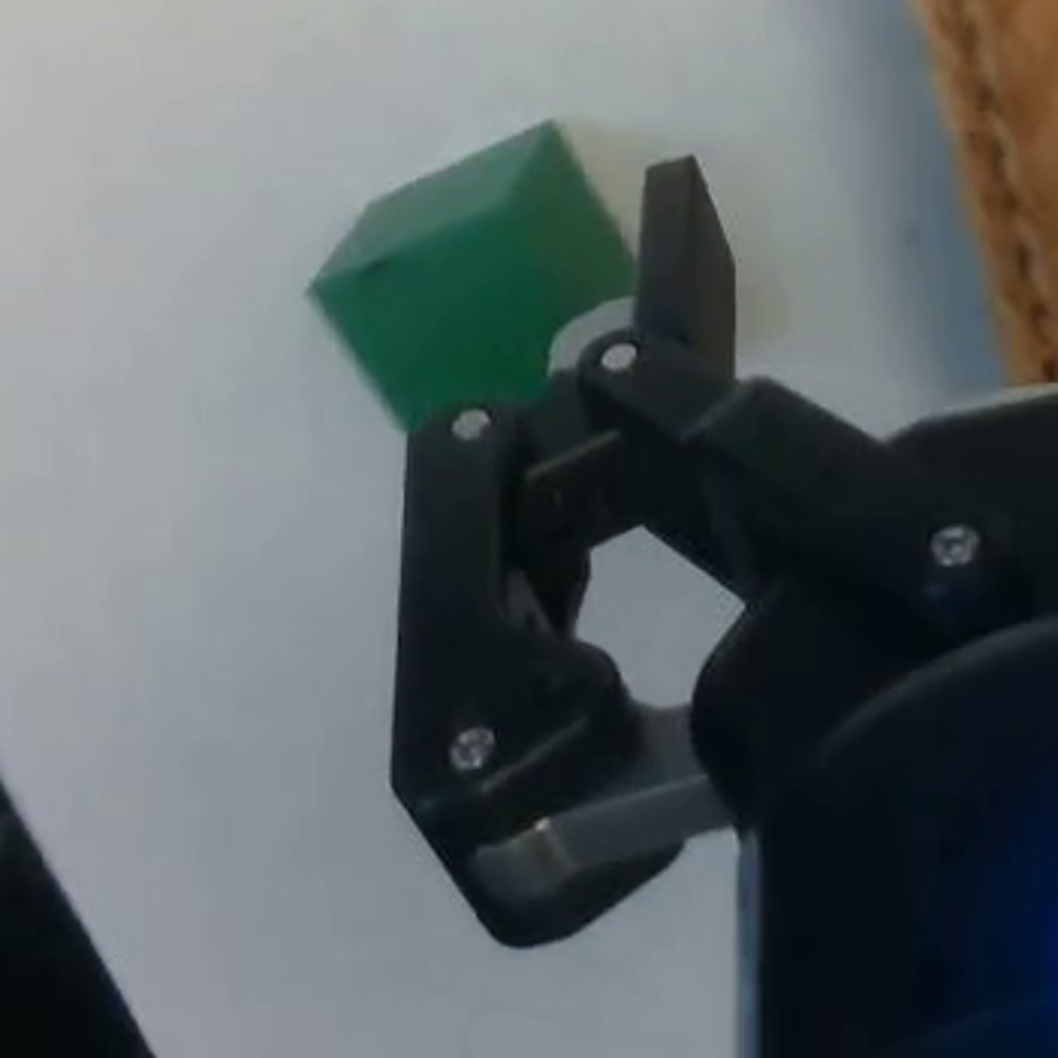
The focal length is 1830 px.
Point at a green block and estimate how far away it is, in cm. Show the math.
Position in the image: (447, 290)
Edges: (357, 357), (605, 208)
Apparent span = sqrt((605 - 357)^2 + (357 - 208)^2) = 289 px
Actual span: about 6.6 cm
Depth = focal length * actual span / apparent span = 1830 * 6.6 / 289 = 41.8 cm
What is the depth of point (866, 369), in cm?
43.7
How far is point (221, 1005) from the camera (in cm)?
56.1
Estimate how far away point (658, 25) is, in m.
0.401
